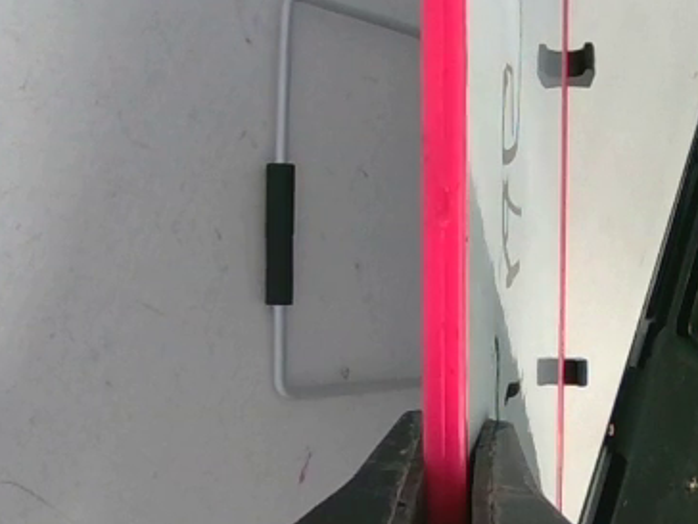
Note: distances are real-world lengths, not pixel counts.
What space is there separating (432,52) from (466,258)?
1.10 inches

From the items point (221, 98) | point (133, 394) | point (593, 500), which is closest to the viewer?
point (133, 394)

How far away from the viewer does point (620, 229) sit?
0.47m

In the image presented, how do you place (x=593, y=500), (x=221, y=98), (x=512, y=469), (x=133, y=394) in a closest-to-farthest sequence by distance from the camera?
(x=512, y=469), (x=133, y=394), (x=221, y=98), (x=593, y=500)

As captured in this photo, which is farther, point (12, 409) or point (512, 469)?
point (12, 409)

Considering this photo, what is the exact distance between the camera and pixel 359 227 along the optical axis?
0.35 m

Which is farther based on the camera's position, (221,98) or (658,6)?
(658,6)

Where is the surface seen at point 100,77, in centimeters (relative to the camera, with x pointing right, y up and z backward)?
(-7.6, 5.7, -28.3)

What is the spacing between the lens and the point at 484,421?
4.98 inches

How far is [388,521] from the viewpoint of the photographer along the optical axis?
0.09m

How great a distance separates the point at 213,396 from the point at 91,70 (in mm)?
115

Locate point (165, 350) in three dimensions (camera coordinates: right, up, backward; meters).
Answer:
(-0.061, -0.031, -0.294)

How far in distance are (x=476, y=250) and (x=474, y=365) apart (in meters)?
0.02

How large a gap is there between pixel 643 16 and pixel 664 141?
75mm

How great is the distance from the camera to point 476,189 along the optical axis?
4.77 inches

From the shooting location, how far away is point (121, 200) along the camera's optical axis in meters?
0.29

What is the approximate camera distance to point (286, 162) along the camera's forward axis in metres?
0.33

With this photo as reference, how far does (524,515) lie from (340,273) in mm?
252

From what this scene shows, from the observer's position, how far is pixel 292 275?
32.8 centimetres

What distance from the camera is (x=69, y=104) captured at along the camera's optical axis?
0.28 m

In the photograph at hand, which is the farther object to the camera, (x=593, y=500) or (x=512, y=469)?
(x=593, y=500)

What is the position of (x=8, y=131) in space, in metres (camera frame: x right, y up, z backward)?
(-0.098, 0.037, -0.265)

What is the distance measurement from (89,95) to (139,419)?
0.344 ft
